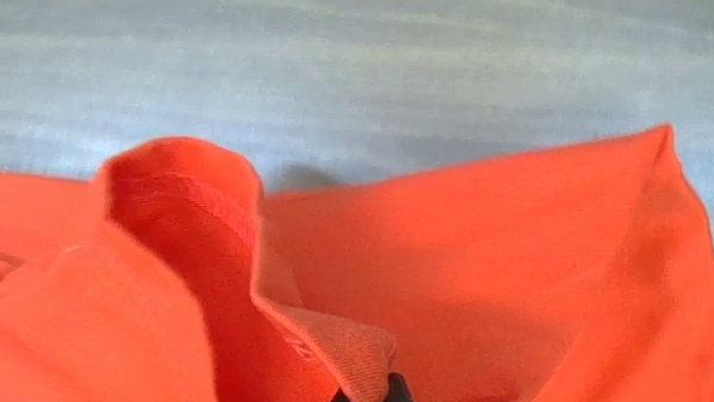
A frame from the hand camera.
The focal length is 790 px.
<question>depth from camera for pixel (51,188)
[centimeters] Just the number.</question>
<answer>28.4</answer>
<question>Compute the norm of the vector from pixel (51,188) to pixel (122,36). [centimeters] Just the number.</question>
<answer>5.9</answer>
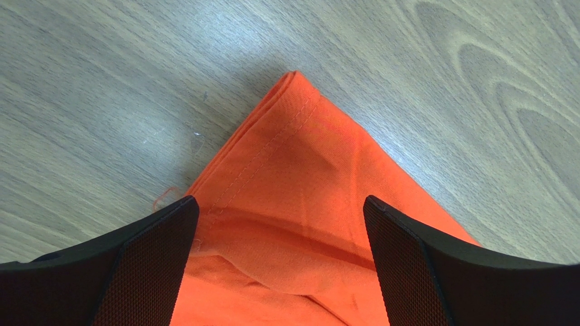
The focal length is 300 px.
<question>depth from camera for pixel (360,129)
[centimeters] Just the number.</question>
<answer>16.8</answer>
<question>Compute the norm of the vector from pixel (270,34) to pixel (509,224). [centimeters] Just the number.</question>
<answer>20.3</answer>
